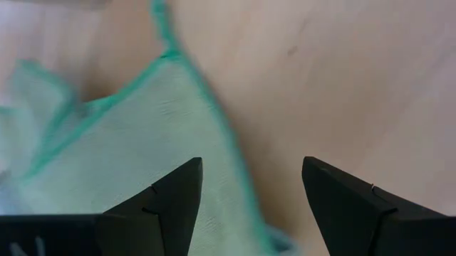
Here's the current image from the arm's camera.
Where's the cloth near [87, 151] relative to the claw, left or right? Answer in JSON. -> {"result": "left"}
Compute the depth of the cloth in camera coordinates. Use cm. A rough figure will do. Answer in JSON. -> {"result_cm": 15}
